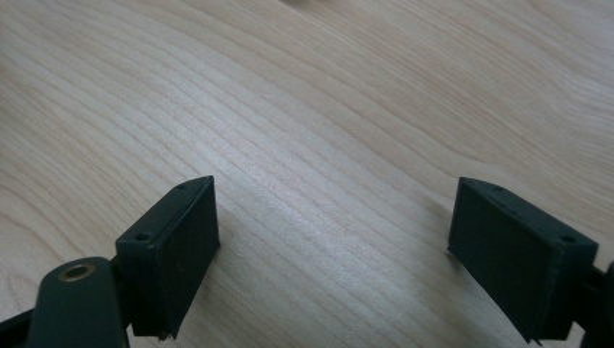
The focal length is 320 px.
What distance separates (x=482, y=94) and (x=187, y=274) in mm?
129

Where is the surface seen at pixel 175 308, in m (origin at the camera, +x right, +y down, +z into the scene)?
(-0.028, 0.029, 0.067)

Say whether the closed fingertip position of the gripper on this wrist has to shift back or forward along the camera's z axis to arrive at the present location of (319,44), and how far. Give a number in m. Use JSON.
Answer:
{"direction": "forward", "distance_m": 0.026}

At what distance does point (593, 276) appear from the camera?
6.1cm

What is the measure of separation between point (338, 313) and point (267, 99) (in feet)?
0.277

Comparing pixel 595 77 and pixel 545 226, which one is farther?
pixel 595 77

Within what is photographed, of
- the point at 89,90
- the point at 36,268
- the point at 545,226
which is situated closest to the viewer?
the point at 545,226

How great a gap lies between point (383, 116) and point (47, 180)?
130 mm

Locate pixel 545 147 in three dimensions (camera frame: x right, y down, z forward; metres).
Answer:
(0.093, -0.010, 0.121)

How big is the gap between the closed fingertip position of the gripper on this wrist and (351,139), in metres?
0.023

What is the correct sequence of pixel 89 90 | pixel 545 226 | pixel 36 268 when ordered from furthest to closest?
pixel 89 90
pixel 36 268
pixel 545 226

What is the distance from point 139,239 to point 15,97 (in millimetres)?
120

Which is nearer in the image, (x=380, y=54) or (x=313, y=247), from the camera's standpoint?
(x=313, y=247)

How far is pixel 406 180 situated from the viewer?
11.6 cm

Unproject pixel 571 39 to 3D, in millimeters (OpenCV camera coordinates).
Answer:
(119, -60, 140)

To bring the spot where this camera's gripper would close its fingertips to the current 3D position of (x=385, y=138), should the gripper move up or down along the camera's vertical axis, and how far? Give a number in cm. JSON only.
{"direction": "up", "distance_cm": 2.0}

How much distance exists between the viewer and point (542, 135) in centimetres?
12.3

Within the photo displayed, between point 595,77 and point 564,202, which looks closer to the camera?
point 564,202

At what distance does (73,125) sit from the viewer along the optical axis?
0.124 m

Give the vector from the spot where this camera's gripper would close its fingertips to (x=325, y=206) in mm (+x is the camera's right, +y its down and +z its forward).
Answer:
(-2, 5, 0)

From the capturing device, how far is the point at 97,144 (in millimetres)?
121

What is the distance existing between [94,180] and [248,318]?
0.076m

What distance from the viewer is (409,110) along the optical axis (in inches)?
4.99

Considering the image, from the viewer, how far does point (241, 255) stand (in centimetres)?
10.6

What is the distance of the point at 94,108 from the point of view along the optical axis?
0.127m

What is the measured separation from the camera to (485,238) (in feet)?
0.252

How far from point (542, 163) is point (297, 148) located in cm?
9.3
